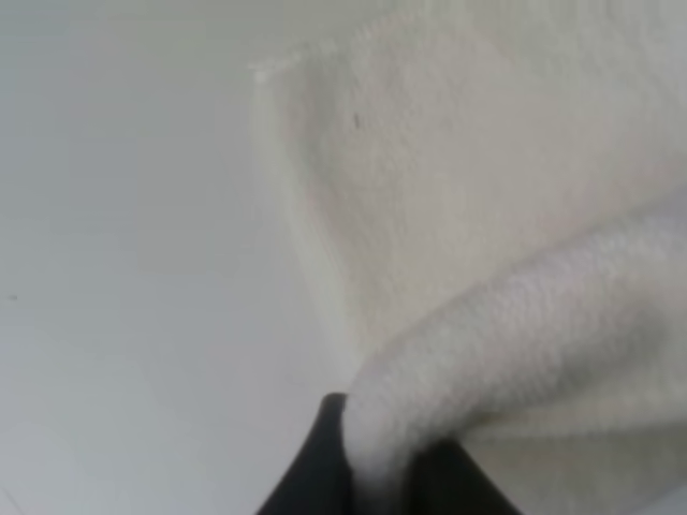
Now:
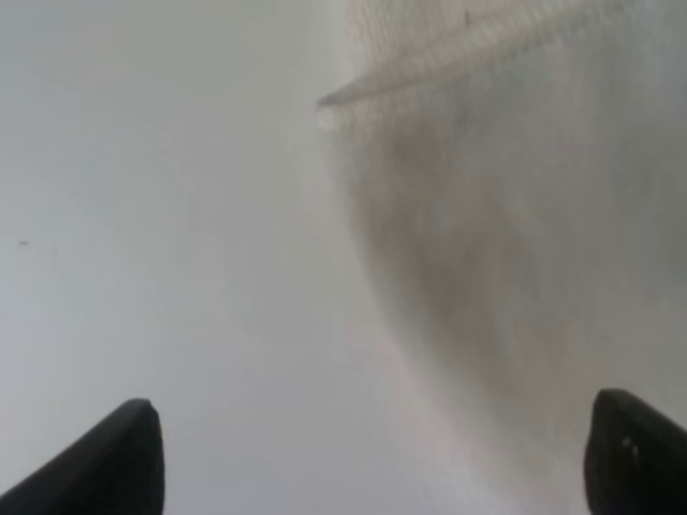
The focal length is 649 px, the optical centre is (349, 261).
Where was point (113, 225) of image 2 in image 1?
[89, 274]
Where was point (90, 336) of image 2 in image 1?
[61, 363]
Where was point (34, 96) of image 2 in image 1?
[43, 182]
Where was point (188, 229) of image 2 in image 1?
[145, 273]
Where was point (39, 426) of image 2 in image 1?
[11, 445]
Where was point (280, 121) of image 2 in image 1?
[215, 185]
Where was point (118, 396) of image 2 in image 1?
[78, 416]
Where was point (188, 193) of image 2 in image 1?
[147, 246]
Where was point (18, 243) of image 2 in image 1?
[17, 290]
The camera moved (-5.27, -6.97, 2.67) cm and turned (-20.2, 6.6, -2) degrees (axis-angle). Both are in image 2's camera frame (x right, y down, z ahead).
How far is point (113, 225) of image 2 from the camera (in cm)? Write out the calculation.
In image 1: (89, 274)
Lens distortion: small
Without the rotation = (89, 274) rotated by (20.2, -6.6, 2) degrees = (-19, 18)
Shift in y = 18 - 225 = -207 px
Pixels from centre = 18 - 261 = -243 px
Depth = (focal length * move down - pixels from centre * move ahead) / shift = (649 * (-6.97) - (-243) * 2.67) / (-207) = (-4523.53 - (-648.81)) / (-207) = -3874.72 / (-207) = 18.7 cm
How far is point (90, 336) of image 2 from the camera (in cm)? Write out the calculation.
In image 1: (61, 363)
Lens distortion: small
Without the rotation = (61, 363) rotated by (20.2, -6.6, 2) degrees = (-37, 118)
Shift in y = 118 - 336 = -218 px
Pixels from centre = 118 - 261 = -143 px
Depth = (focal length * move down - pixels from centre * move ahead) / shift = (649 * (-6.97) - (-143) * 2.67) / (-218) = (-4523.53 - (-381.81)) / (-218) = -4141.72 / (-218) = 19.0 cm
